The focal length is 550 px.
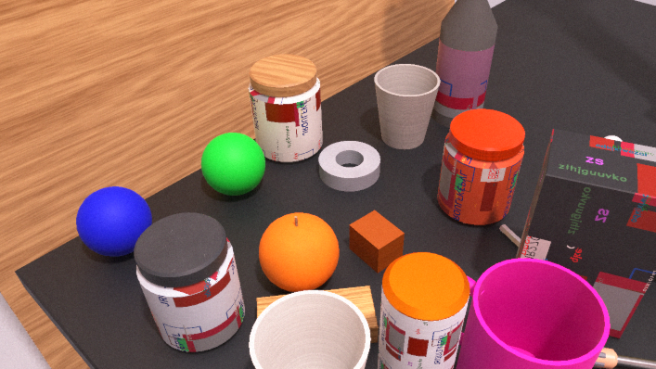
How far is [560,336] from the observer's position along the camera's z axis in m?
0.39

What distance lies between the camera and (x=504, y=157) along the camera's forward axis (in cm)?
49.3

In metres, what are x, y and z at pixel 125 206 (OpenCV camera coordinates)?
(-0.182, 0.020, 0.500)

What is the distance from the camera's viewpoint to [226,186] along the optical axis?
1.843ft

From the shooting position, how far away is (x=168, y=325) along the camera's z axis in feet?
1.39

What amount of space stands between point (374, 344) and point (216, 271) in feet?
0.47

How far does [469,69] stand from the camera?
630mm

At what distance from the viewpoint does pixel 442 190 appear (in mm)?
552

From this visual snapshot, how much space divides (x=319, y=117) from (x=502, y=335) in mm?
315

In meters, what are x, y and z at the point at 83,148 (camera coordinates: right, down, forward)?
(-0.331, -0.048, 0.757)

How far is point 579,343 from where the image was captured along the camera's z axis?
373 mm

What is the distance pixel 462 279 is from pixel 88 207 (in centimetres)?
34.2

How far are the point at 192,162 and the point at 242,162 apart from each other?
0.38 metres

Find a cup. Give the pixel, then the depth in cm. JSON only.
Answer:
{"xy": [403, 109], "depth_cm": 60.8}

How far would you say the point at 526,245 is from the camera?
418 millimetres

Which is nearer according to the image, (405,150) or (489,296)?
(489,296)
